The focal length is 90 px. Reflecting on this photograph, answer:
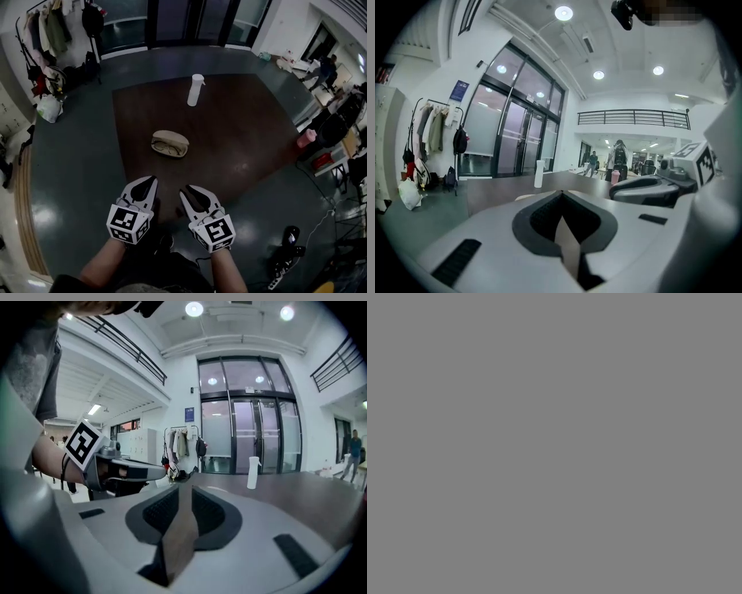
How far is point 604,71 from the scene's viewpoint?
295.7 cm

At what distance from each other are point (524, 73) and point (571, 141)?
12.020 ft

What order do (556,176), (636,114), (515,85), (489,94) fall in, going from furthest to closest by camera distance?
(636,114) → (515,85) → (489,94) → (556,176)

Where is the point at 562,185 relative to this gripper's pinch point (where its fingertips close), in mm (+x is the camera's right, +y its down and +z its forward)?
(11, 279, 587)

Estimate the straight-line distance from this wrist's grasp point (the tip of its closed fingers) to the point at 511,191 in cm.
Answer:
50.0

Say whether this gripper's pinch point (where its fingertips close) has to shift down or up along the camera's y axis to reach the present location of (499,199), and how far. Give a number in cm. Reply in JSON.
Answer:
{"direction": "down", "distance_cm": 20.8}

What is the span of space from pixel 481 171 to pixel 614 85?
6426 millimetres

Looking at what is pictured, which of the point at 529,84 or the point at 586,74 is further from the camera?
the point at 586,74

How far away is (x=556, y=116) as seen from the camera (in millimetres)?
3817

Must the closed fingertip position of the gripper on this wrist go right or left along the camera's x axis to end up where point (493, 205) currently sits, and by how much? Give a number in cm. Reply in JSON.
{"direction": "left", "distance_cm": 30.3}

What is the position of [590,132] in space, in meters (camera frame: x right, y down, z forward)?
(1.523, -0.683, 4.190)

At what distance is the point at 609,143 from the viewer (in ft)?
16.913

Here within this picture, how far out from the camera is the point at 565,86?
3.844 m

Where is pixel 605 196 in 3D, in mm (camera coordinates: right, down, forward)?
(335, 367, 540)

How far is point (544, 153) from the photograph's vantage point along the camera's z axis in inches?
139.01

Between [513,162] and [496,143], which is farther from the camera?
[513,162]

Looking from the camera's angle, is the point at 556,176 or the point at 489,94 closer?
the point at 556,176

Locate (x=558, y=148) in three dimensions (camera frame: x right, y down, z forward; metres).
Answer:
(-0.079, 0.112, 3.862)

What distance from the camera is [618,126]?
3440 mm

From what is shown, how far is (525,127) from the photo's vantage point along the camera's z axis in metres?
2.777

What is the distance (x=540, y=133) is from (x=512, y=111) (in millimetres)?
1279

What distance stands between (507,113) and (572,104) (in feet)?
10.865

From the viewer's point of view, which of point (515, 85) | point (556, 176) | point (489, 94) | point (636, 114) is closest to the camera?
point (556, 176)

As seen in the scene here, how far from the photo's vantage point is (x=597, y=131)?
156.14 inches

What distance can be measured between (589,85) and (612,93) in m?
1.303

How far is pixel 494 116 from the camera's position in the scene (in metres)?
1.943

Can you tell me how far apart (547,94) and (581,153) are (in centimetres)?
406.3
